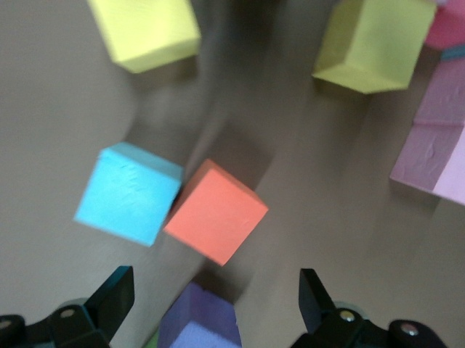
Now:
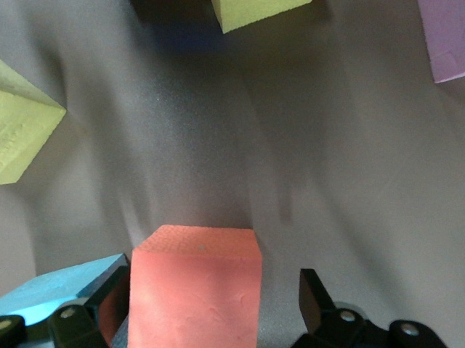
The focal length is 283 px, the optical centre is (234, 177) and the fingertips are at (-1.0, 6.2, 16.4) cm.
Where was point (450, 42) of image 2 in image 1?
[407, 162]
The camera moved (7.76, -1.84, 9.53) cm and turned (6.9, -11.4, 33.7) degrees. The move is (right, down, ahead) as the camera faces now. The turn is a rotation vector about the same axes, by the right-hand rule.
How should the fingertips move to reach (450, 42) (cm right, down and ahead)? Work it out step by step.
Match in image 1: (407, 162)
Lens distortion: small
Corrected for the turn = (407, 162) rotated by (-6.9, 11.4, -33.7) degrees = (453, 72)
Disparity in y = 72 - 42 = 30 px
Pixels from centre = 72 - 177 = -105 px
Depth = (focal length · move down - pixels from centre · move ahead) / disparity = (283 · (-1.84) - (-105) · 9.53) / 30 = (-520.72 - (-1000.65)) / 30 = 479.93 / 30 = 16.0 cm
Right of the camera = (x - centre x) · depth / focal length = (450 - 234) · 16.0 / 283 = 12.2 cm
Down from the camera = (y - centre y) · depth / focal length = (42 - 177) · 16.0 / 283 = -7.6 cm
From the fingertips = (right, down, depth) - fingertips = (12.2, -7.6, 16.0) - (-1.0, 6.2, 16.4) = (13.2, -13.8, -0.4) cm
Between the fingers? no
